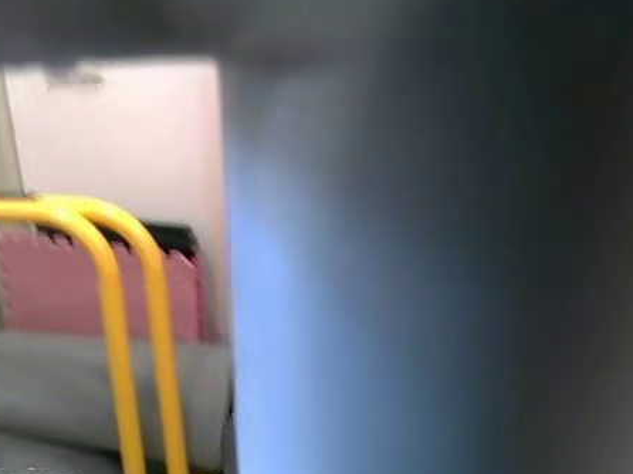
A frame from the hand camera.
How much distance separates the camera from the point at [585, 263]?
[A] 0.065 m [B] 0.036 m
Answer: [A] 0.065 m
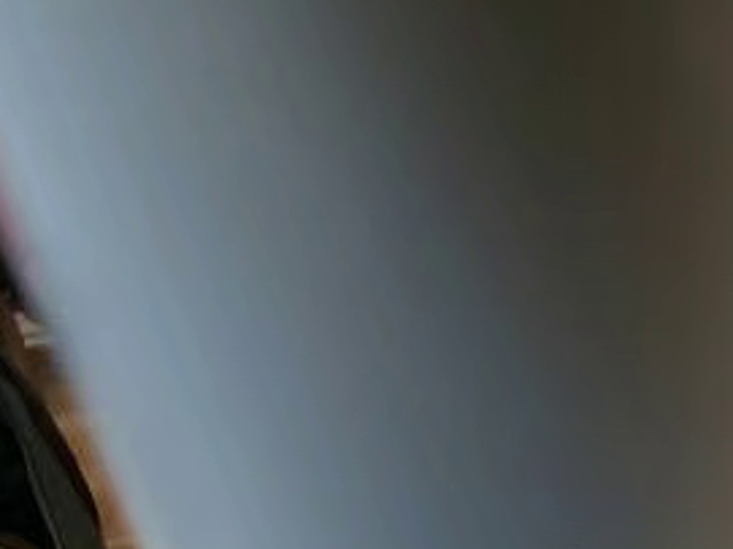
How much distance separates the camera from the point at [28, 77]?
[A] 0.100 m [B] 0.064 m
Answer: [B] 0.064 m
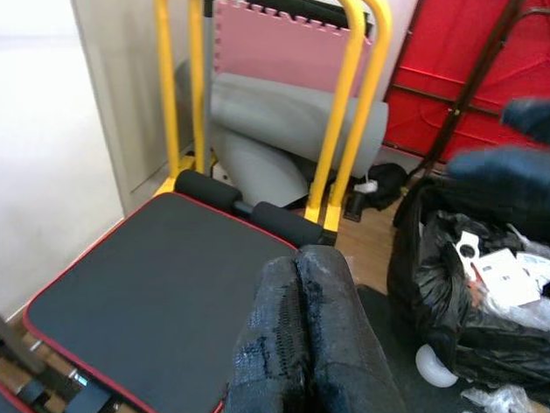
How much distance separates the camera from the point at [285, 308]?
[A] 0.251 m [B] 0.109 m [C] 0.072 m [D] 0.165 m
Answer: [C] 0.072 m
